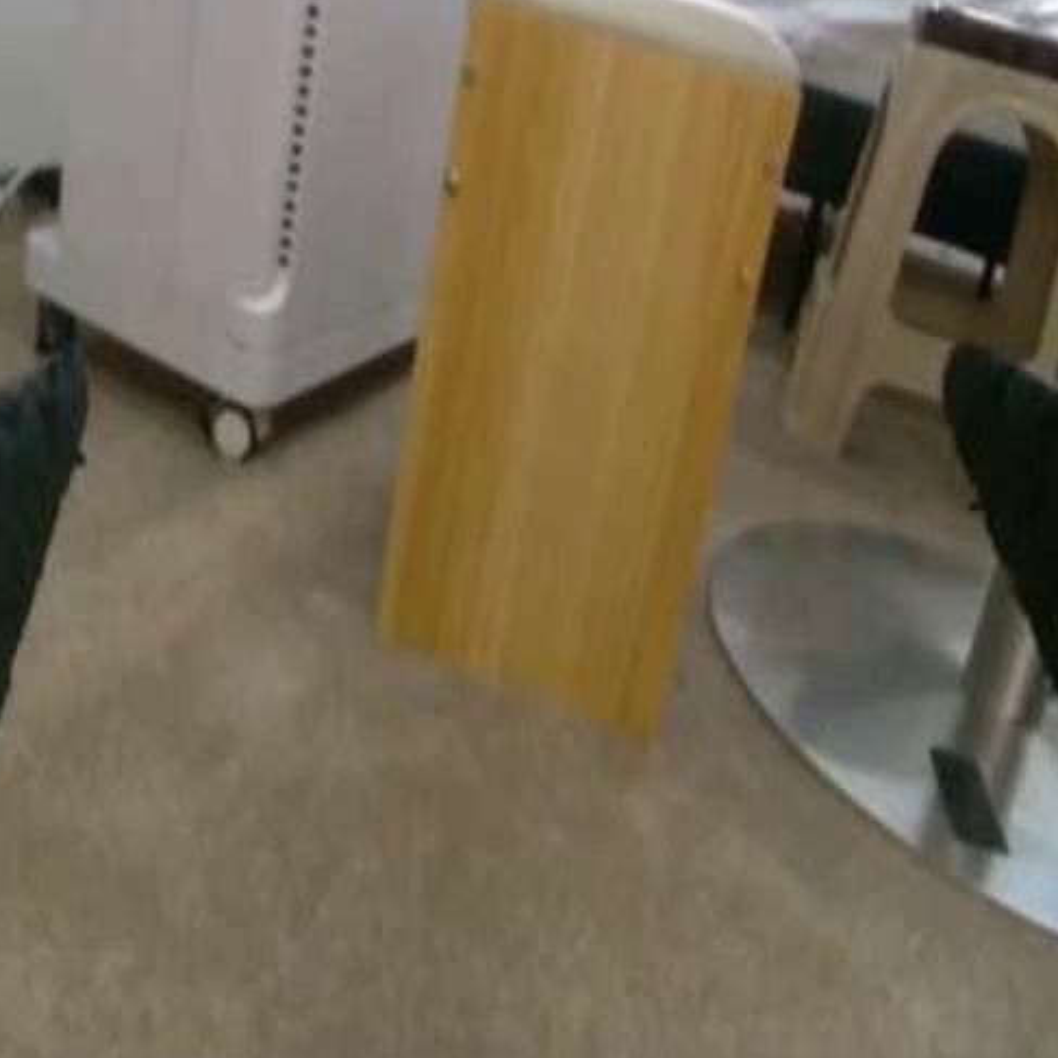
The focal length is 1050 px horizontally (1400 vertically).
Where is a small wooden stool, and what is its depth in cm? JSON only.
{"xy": [589, 322], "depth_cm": 77.5}
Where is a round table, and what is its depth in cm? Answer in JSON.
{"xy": [956, 696], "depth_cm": 96.5}
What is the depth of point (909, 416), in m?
1.651
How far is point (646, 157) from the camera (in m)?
0.744
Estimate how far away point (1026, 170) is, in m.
1.569
